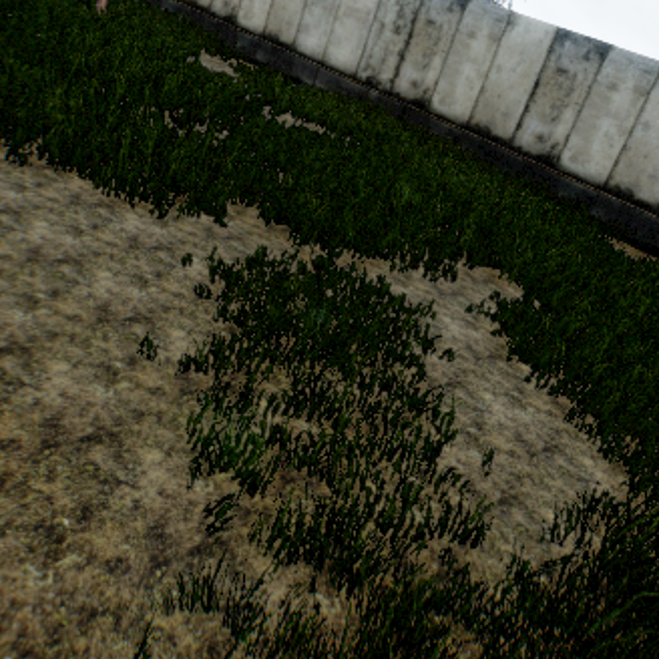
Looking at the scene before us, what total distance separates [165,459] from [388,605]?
1555mm

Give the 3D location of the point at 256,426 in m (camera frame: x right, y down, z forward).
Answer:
(-0.49, 0.64, 4.62)

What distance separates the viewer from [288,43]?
18021 millimetres

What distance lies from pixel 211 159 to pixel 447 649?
21.8 feet

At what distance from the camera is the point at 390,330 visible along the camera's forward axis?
6526 millimetres

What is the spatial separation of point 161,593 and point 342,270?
4.32 metres

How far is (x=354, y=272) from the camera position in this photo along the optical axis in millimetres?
7528

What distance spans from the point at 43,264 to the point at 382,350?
3.06 meters

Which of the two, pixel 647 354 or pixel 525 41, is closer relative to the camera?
pixel 647 354

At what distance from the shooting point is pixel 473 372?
6.31 metres

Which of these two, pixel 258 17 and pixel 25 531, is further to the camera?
pixel 258 17

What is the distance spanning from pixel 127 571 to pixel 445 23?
1516cm

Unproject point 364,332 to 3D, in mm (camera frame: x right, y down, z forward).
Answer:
(347, 1, 6097)

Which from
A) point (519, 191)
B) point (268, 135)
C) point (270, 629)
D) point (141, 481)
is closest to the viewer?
point (270, 629)

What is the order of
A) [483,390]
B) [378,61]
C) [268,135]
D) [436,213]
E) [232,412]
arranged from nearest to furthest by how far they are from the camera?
[232,412]
[483,390]
[436,213]
[268,135]
[378,61]

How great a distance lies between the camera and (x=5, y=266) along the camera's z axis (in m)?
5.35

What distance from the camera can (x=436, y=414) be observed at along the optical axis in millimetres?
5191

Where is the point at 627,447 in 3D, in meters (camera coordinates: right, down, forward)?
(2.62, 1.00, 5.64)

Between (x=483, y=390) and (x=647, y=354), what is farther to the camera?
(x=647, y=354)

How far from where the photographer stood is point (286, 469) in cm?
436

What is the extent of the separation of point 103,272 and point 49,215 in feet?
3.67

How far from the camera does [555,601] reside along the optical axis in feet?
12.4

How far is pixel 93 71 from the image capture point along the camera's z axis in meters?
10.8
